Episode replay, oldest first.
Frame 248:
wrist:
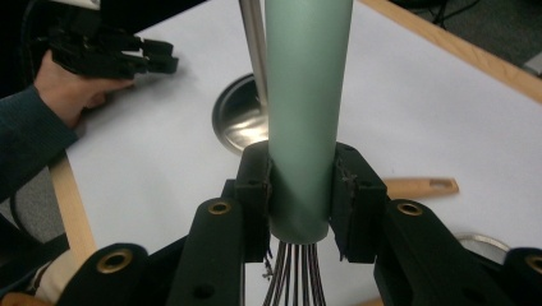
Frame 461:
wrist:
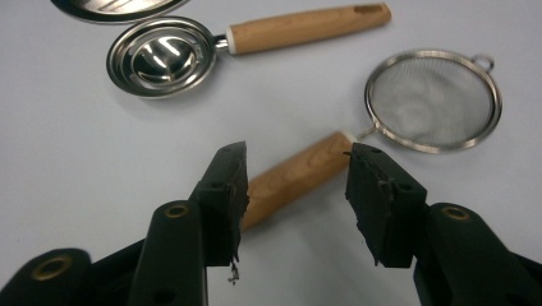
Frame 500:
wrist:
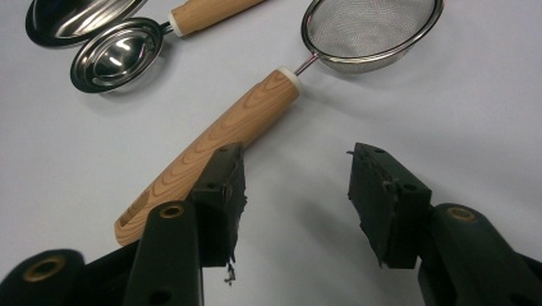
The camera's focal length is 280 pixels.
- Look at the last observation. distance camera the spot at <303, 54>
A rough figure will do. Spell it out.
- One hundred seventy-seven millimetres.
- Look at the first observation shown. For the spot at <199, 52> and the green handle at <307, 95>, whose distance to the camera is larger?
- The spot at <199, 52>.
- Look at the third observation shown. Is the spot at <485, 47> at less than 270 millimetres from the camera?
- Yes.
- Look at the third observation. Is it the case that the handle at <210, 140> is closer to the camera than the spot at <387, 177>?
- No.
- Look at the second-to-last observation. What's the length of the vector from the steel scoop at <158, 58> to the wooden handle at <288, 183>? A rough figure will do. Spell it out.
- One hundred thirty millimetres.
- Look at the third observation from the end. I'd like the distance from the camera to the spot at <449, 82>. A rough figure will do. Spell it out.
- Three hundred fifty-five millimetres.
